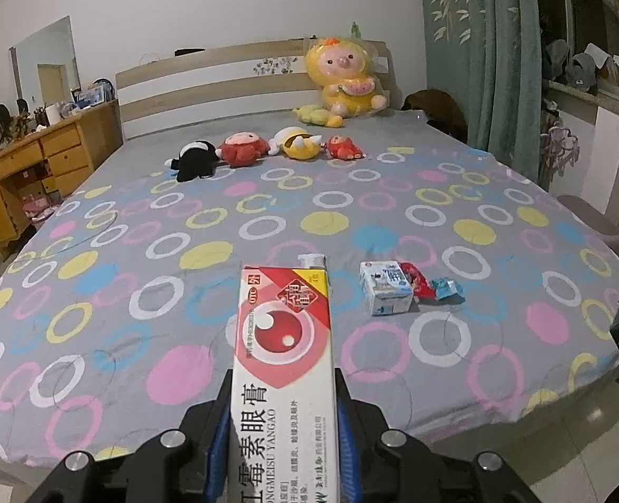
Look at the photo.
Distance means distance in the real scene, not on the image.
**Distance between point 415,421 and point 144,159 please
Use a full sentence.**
The actual distance between point 415,421 and point 144,159 is close to 1.5 m.

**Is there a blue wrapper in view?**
Yes

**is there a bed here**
Yes

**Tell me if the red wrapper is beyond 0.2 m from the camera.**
Yes

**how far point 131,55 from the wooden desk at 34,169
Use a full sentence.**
Taking depth into account, point 131,55 and the wooden desk at 34,169 are 1.0 m apart.

